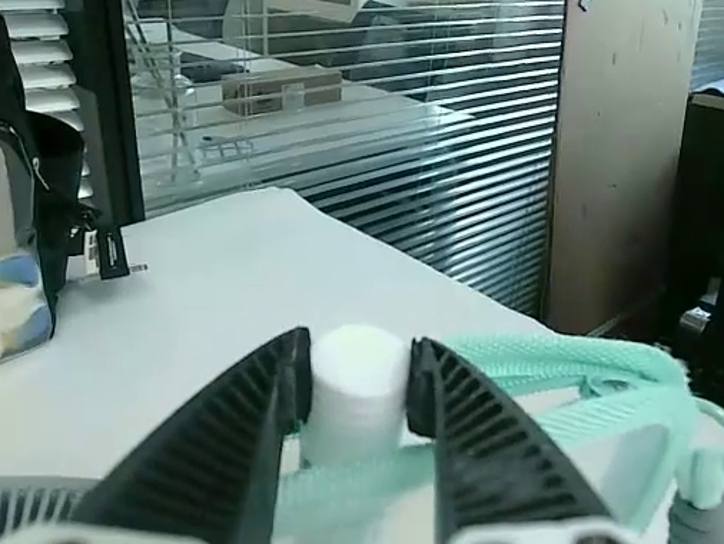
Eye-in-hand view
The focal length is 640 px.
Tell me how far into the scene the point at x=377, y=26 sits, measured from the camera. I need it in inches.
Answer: Estimated at 33.1 inches.
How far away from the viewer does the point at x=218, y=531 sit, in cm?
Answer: Estimated at 8.4 centimetres.
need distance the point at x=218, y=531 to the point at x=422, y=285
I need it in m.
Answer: ~0.505 metres
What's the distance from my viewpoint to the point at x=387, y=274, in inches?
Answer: The camera is 23.5 inches from the point at x=387, y=274.
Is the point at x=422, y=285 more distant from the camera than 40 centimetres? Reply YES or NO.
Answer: YES
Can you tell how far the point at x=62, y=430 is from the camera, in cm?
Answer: The depth is 40.6 centimetres.
